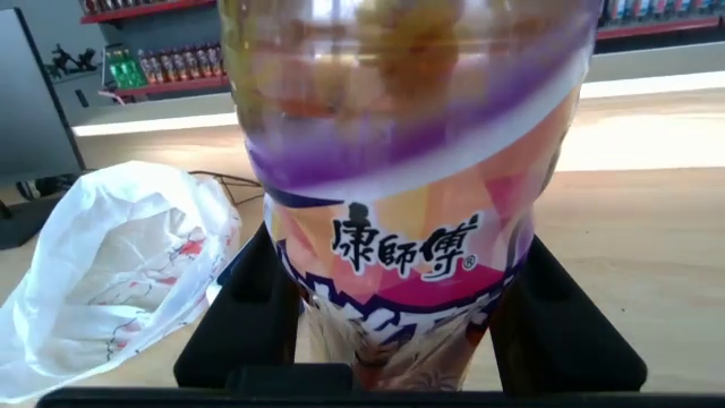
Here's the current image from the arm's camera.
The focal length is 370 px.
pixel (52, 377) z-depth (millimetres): 395
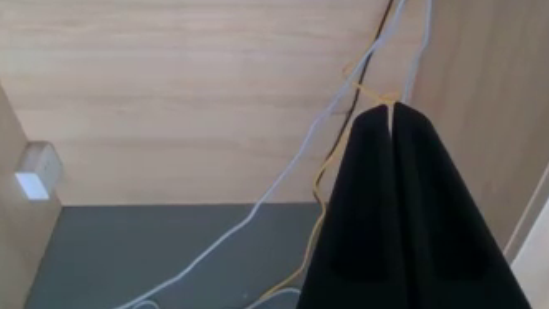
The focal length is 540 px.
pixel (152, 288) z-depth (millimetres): 1130
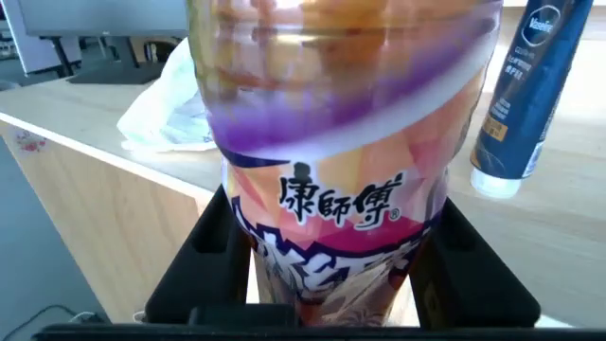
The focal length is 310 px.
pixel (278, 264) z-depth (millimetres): 83
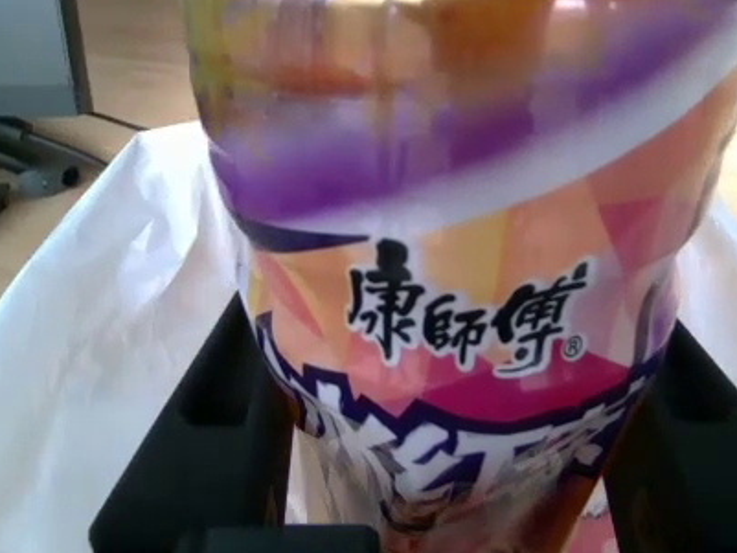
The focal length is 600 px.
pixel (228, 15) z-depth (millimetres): 61
